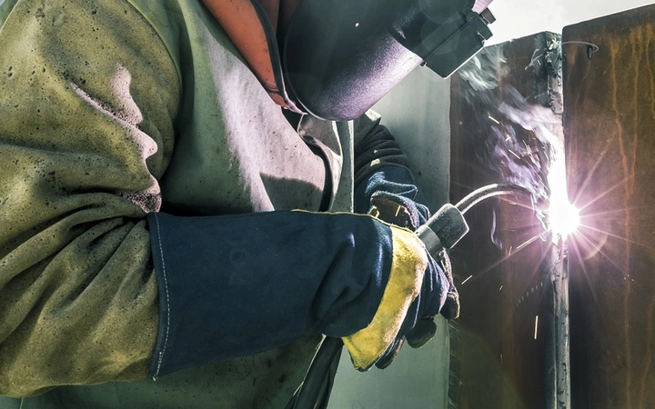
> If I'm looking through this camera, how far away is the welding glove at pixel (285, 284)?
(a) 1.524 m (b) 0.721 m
b
